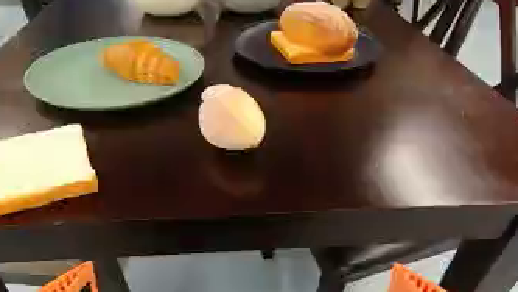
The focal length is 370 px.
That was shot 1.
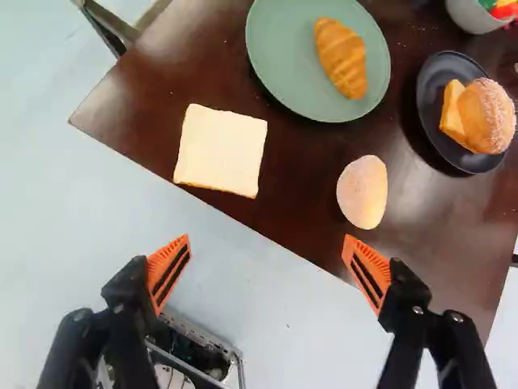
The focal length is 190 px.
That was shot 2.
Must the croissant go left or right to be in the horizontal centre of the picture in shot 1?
right
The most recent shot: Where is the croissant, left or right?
right
